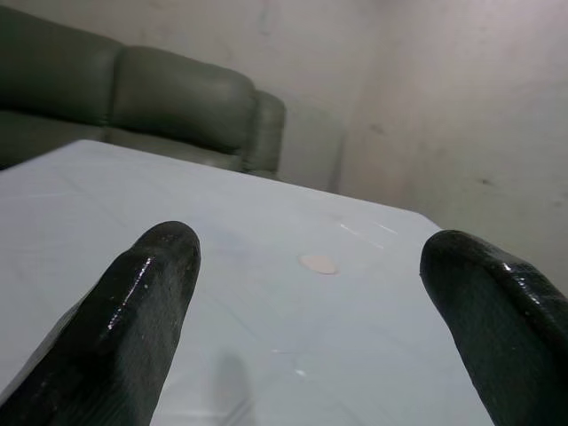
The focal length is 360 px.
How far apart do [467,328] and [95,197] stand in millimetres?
463

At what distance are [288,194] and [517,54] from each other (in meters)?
0.743

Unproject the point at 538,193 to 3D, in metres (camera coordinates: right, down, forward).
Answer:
(0.583, -0.044, 0.843)

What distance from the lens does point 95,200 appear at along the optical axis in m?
0.440

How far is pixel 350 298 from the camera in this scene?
0.378m

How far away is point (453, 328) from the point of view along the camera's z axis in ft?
0.289

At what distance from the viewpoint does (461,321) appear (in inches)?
3.30

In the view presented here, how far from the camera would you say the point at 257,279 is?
36.2cm

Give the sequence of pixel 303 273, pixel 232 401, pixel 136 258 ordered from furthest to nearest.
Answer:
pixel 303 273, pixel 232 401, pixel 136 258

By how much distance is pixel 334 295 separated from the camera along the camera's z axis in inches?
14.73

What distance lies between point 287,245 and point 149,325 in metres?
0.402

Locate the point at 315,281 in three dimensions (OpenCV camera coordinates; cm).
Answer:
(2.8, 7.6, 39.2)

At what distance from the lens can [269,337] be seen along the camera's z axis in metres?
0.276

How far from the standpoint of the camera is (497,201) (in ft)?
3.024

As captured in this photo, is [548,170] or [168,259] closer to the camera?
[168,259]

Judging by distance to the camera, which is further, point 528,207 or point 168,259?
point 528,207

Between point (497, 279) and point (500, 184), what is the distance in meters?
0.994

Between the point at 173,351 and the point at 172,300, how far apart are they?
14 millimetres

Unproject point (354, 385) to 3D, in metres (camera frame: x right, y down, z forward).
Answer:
(0.046, 0.122, 0.252)

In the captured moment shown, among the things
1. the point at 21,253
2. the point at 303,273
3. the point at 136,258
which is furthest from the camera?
the point at 303,273

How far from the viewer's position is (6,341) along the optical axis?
0.205m

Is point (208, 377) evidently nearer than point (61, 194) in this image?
Yes

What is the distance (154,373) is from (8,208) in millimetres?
385
